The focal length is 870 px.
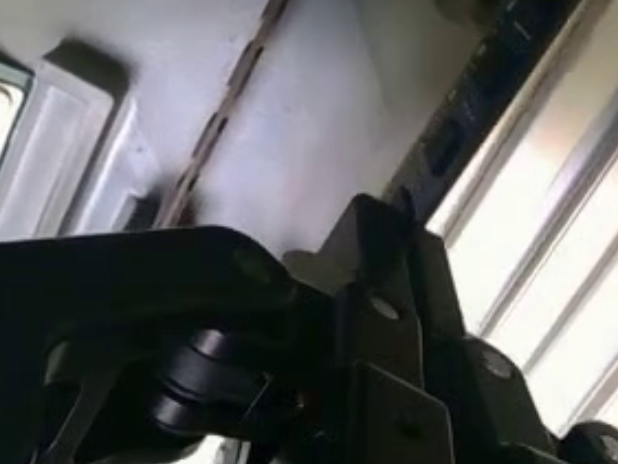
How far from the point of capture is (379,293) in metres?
0.12

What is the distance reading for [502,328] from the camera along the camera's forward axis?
0.23 meters

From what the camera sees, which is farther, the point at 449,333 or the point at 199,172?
the point at 199,172

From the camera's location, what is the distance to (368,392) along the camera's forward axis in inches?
3.65

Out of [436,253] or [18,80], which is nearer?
[436,253]

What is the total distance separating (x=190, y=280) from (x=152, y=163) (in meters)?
0.10

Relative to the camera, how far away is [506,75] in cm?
14.2

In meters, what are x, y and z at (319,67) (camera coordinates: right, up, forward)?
(0.003, 0.036, 0.192)

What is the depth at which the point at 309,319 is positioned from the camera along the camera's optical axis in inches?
4.51

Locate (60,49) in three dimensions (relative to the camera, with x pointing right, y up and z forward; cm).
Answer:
(-5.3, 3.9, 19.3)

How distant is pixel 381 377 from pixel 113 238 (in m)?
0.04

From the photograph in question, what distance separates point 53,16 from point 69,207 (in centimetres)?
4.2

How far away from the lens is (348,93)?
19.3 cm

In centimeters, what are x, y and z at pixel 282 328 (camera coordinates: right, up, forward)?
(-0.3, -1.2, 11.0)

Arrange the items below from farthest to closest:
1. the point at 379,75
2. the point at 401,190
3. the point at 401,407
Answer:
1. the point at 379,75
2. the point at 401,190
3. the point at 401,407

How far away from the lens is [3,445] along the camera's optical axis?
7.3 cm

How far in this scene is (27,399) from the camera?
79mm

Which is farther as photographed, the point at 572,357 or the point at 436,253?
the point at 572,357

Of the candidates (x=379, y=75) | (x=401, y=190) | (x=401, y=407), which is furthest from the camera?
(x=379, y=75)

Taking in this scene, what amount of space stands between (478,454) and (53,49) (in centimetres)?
13.5

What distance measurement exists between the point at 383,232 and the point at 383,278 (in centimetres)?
1.6

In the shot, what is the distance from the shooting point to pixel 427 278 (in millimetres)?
135
